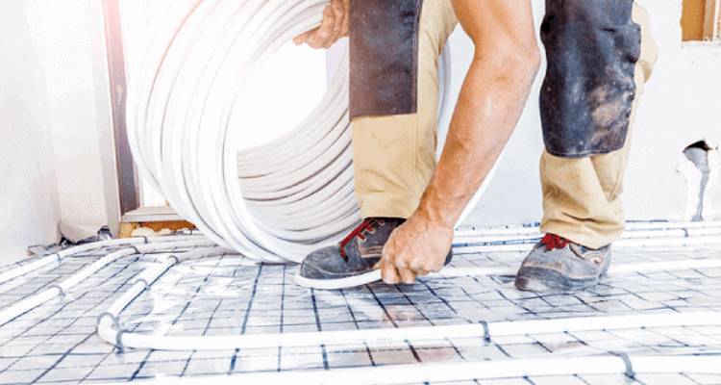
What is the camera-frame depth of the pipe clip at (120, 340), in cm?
101.9
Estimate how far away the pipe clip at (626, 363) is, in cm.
85.7
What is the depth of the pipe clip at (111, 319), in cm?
111.5
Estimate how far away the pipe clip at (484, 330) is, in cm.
101.5
